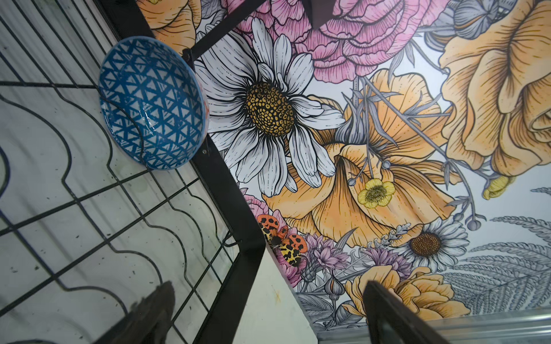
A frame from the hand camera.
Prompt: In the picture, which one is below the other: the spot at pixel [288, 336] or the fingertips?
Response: the spot at pixel [288, 336]

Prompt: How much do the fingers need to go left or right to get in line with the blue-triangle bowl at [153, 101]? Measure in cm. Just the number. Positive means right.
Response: -13.7

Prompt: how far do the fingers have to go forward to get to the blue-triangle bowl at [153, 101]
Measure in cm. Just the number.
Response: 18.8

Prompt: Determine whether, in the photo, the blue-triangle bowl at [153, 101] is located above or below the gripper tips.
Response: above

